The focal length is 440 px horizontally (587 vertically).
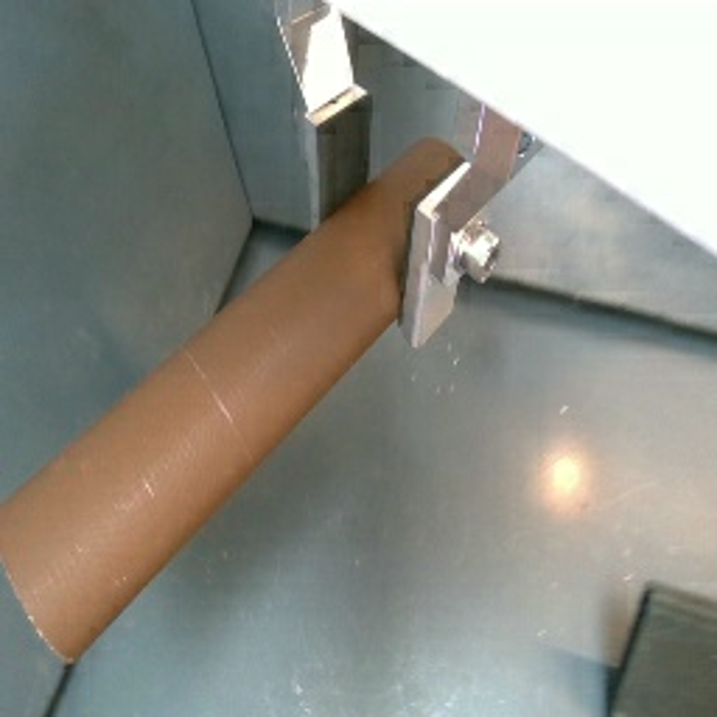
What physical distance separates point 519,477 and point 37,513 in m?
0.19

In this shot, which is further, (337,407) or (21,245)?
(337,407)

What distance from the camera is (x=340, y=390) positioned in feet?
0.75

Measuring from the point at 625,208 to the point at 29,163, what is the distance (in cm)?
28.4

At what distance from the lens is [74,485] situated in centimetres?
10.5

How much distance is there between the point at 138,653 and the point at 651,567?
21.9cm

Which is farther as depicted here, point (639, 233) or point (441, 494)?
point (639, 233)

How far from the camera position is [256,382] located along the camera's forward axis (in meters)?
0.12

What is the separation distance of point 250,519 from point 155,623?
0.161ft

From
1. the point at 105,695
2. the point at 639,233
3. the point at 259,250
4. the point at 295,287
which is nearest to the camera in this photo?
the point at 295,287

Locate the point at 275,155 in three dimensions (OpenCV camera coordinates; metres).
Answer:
(-0.044, -0.093, 0.262)

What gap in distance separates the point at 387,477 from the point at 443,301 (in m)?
0.09

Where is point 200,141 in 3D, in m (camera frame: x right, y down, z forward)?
(-0.085, -0.093, 0.247)

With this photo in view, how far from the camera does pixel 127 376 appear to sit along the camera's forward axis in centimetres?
20.2

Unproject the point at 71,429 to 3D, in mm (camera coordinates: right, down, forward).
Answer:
(-117, 21, 182)

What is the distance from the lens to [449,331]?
0.797ft

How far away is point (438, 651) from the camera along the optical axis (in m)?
0.18

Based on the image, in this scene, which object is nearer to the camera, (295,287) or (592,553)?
(295,287)

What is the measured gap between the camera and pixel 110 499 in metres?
0.10

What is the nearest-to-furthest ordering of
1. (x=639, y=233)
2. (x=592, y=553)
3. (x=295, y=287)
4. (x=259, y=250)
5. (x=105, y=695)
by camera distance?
(x=295, y=287) → (x=105, y=695) → (x=592, y=553) → (x=639, y=233) → (x=259, y=250)

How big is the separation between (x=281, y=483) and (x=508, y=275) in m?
0.15

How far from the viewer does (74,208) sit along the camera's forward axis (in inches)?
7.62

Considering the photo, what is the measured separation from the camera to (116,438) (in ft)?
0.36
